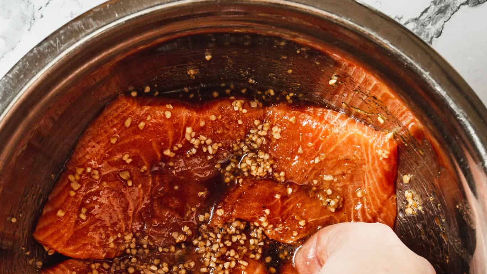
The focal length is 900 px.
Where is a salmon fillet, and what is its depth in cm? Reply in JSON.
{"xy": [141, 174], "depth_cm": 45.0}
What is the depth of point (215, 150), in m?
0.454
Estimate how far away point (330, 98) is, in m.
0.433
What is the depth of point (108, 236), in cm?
44.9
